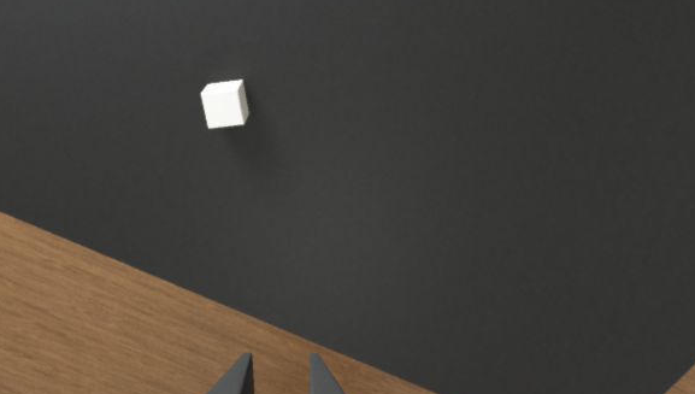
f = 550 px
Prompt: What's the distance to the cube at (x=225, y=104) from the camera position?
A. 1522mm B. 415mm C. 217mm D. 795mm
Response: B. 415mm

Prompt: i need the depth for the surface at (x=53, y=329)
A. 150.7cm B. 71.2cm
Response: A. 150.7cm

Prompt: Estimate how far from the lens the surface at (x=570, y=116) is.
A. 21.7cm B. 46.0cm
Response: B. 46.0cm

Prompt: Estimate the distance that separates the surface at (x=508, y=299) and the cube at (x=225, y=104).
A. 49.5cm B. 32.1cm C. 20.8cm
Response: B. 32.1cm

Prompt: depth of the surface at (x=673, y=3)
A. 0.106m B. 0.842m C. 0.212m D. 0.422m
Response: D. 0.422m

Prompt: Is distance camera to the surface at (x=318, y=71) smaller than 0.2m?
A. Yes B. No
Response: B. No

